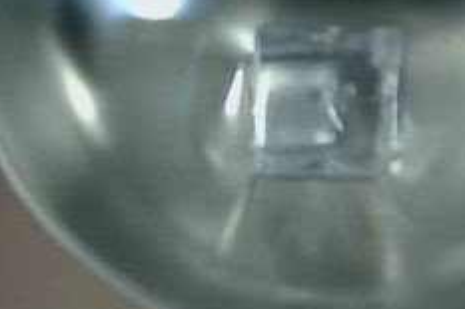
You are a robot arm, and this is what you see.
At a 4 cm opening, is the ice at (x=326, y=82) narrow enough for the gripper fingers?
(A) No
(B) Yes
(B)

The camera is staying still. Which way should the ice at (x=326, y=82) move so it's centred from side to side in the photo?
(A) left
(B) right
(A)

